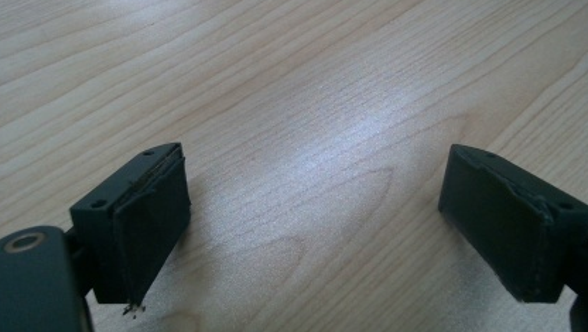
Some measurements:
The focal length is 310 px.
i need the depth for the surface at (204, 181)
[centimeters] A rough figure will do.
Roughly 11 cm.
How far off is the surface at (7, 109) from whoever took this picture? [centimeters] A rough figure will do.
Roughly 12 cm.
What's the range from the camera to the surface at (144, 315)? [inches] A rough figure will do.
Roughly 4 in.
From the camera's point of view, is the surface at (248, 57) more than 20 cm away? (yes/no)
No.
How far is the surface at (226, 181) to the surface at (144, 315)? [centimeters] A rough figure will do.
Roughly 5 cm.
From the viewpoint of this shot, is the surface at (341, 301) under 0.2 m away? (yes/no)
Yes.
